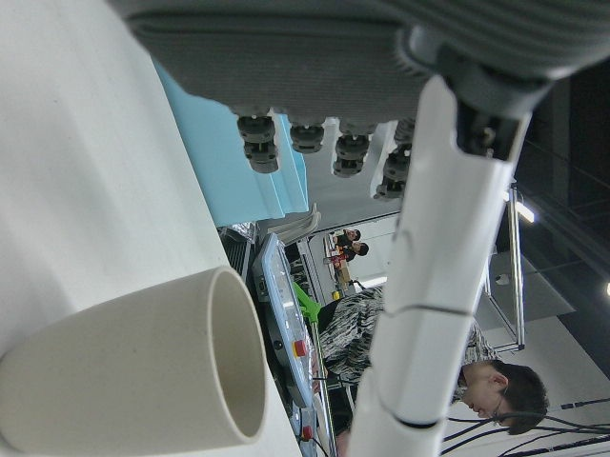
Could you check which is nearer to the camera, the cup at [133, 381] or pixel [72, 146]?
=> cup at [133, 381]
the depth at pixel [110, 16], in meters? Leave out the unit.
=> 0.397
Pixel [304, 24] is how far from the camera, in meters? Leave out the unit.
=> 0.075
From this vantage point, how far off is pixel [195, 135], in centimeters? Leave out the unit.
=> 51.2
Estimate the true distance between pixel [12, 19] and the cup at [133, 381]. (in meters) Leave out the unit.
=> 0.235
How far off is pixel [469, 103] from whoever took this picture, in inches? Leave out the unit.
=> 2.9
